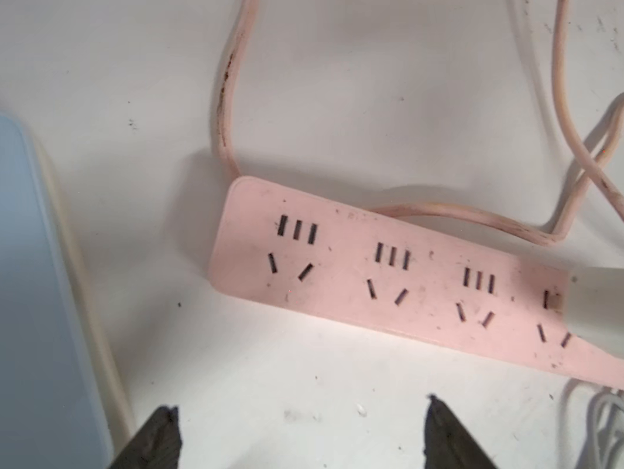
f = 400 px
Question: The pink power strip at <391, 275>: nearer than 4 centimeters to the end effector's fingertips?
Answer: No

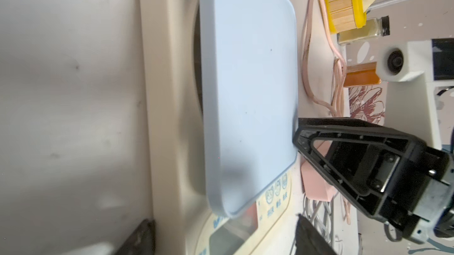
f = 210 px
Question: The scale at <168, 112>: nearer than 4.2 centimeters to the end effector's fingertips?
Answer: No

